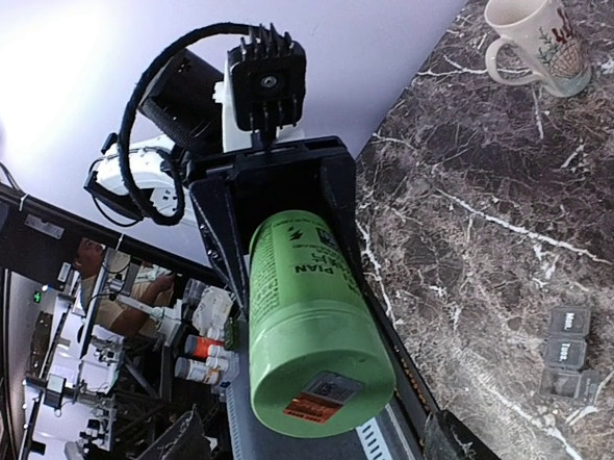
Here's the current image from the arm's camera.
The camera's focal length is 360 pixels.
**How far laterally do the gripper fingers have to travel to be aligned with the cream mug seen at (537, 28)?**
9.1 inches to the right

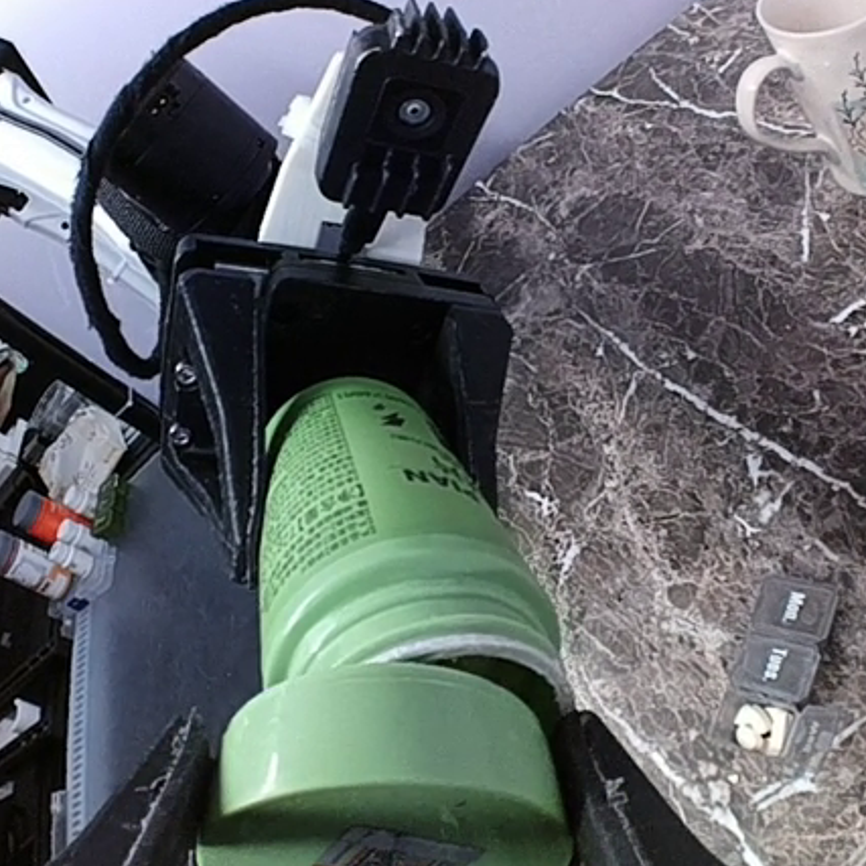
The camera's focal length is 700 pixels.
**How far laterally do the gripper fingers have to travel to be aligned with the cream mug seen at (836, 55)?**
9.8 inches to the right

